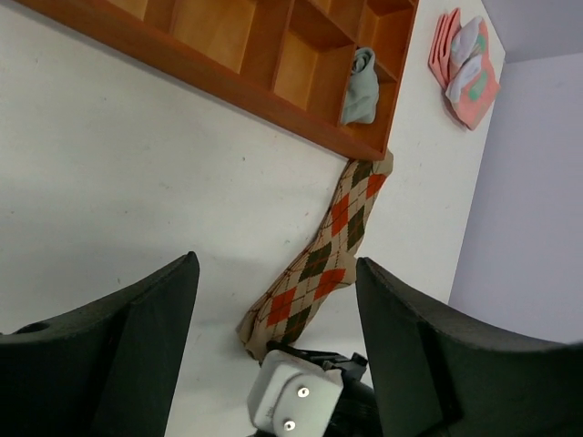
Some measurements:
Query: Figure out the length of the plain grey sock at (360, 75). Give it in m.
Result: 0.071 m
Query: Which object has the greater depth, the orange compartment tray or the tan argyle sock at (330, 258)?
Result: the tan argyle sock
